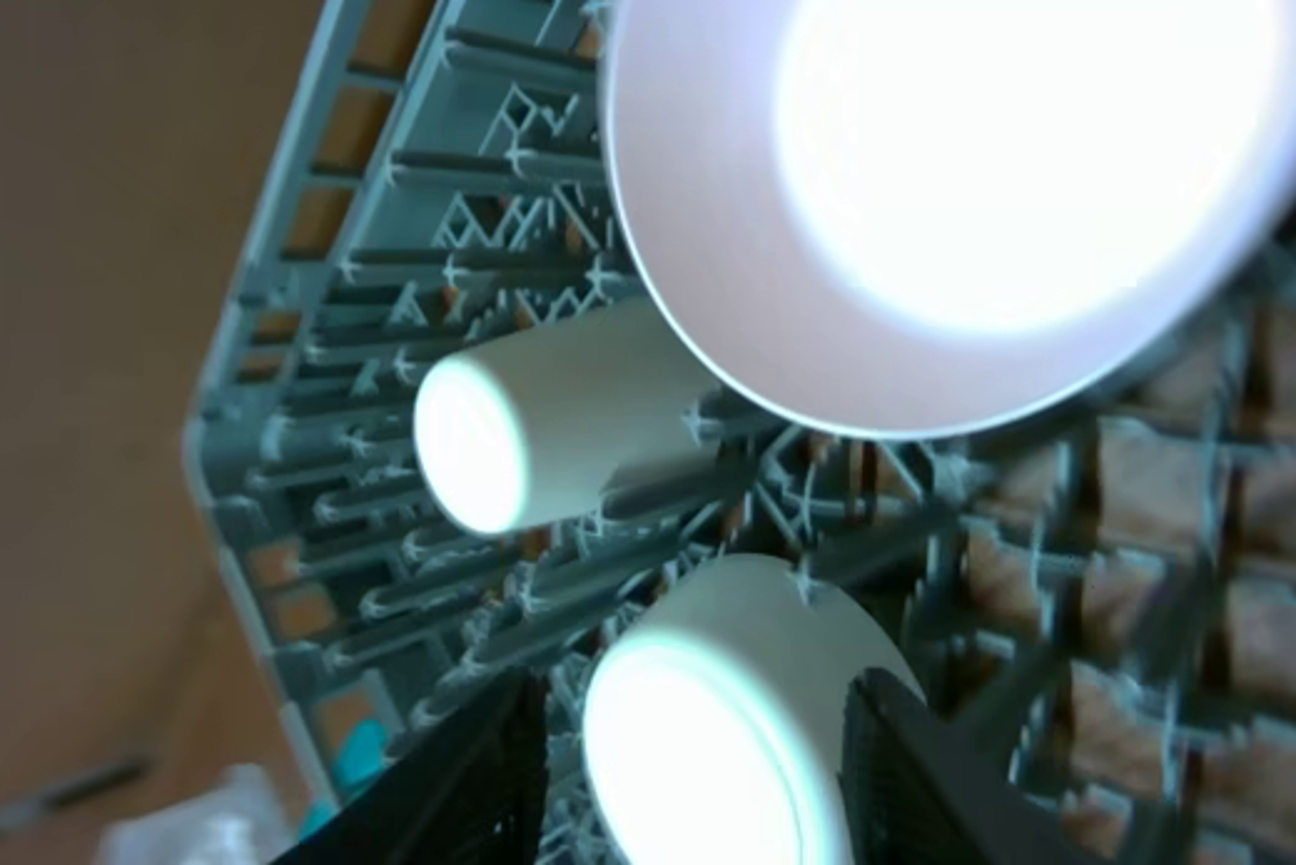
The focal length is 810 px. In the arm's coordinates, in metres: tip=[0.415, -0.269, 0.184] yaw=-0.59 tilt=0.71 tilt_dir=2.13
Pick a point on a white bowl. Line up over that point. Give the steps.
White bowl: at (711, 731)
Going straight down, the gripper lands at: (1082, 456)
Offset right in the image ≈ -0.072 m
Offset up in the image ≈ -0.074 m
Image right, in the arm's axes = (cos(yaw), sin(yaw)) = (cos(-0.59), sin(-0.59)) = (0.831, -0.556)
Image up, in the arm's axes = (-sin(yaw), cos(yaw)) = (0.556, 0.831)
Move = offset right × image right + offset up × image up = -0.072 × (0.831, -0.556) + (-0.074) × (0.556, 0.831) = (-0.101, -0.021) m
Target = tip + move = (0.415, -0.269) + (-0.101, -0.021) = (0.314, -0.290) m
Length of the move = √((-0.101)² + (-0.021)²) = 0.103 m
Lined up already (within 0.02 m)? 0.103 ≥ 0.02, so no
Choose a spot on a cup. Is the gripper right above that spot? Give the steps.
Cup: at (547, 442)
Going straight down, the gripper lands at: (1082, 456)
Offset right in the image ≈ -0.124 m
Offset up in the image ≈ 0.004 m
Image right, in the arm's axes = (cos(yaw), sin(yaw)) = (cos(-0.59), sin(-0.59)) = (0.831, -0.556)
Image up, in the arm's axes = (-sin(yaw), cos(yaw)) = (0.556, 0.831)
Move = offset right × image right + offset up × image up = -0.124 × (0.831, -0.556) + 0.004 × (0.556, 0.831) = (-0.101, 0.072) m
Target = tip + move = (0.415, -0.269) + (-0.101, 0.072) = (0.314, -0.197) m
Length of the move = √((-0.101)² + 0.072²) = 0.124 m
Lined up (within 0.02 m)? 0.124 ≥ 0.02, so no
